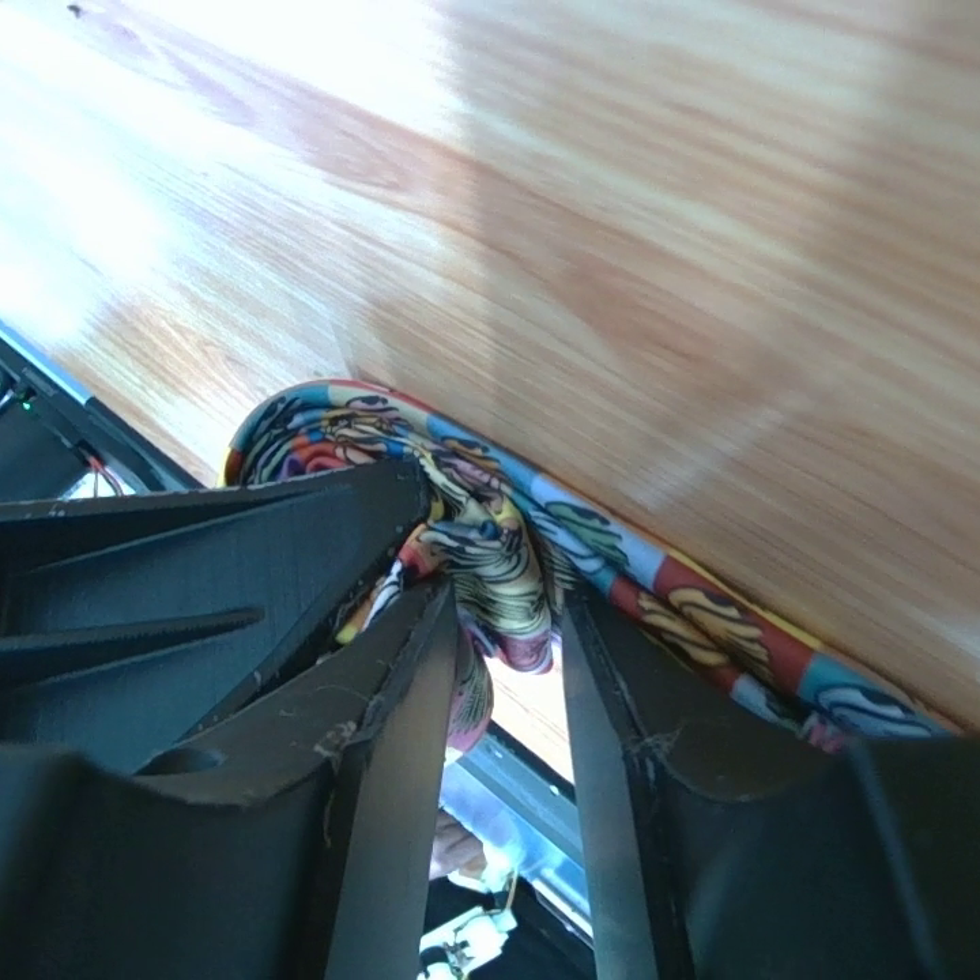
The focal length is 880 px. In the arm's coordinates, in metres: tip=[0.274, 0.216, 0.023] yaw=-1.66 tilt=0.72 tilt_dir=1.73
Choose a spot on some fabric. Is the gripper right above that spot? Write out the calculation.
Fabric: pixel (520, 539)
Going straight down, the gripper lands at: (502, 588)
Gap right in the image ≈ 0.000 m
Gap up in the image ≈ 0.010 m
Image right, in the arm's axes = (cos(yaw), sin(yaw)) = (cos(-1.66), sin(-1.66)) = (-0.089, -0.996)
Image up, in the arm's axes = (-sin(yaw), cos(yaw)) = (0.996, -0.089)
Move = gap right * image right + gap up * image up = 0.000 * (-0.089, -0.996) + 0.010 * (0.996, -0.089) = (0.010, -0.001) m
Target = tip + move = (0.274, 0.216) + (0.010, -0.001) = (0.284, 0.215) m
Length of the move = sqrt(0.010^2 + (-0.001)^2) = 0.010 m
Lined up (within 0.02 m)? 0.010 < 0.02, so yes
